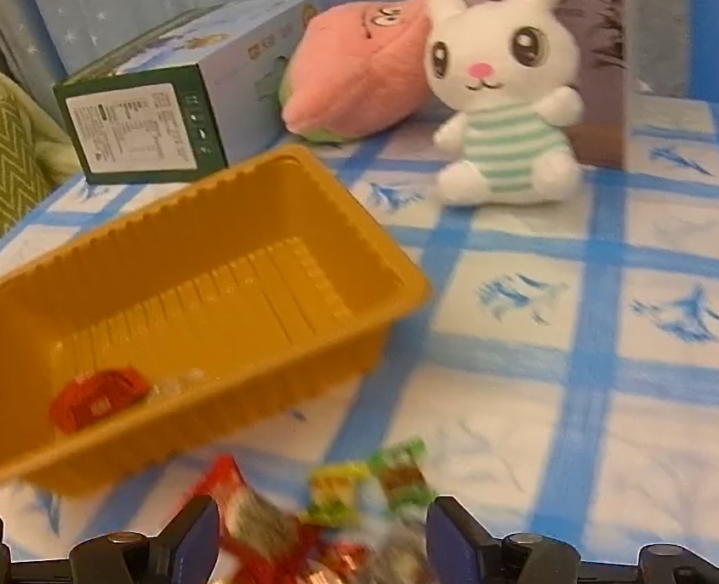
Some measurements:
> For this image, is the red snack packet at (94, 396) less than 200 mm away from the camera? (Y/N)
N
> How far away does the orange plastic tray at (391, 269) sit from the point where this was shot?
Approx. 350 mm
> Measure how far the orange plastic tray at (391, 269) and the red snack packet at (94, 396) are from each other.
Approx. 201 mm
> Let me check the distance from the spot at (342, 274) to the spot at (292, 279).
Approx. 54 mm
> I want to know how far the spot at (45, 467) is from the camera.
Approx. 285 mm
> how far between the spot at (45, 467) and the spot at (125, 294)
Approx. 201 mm
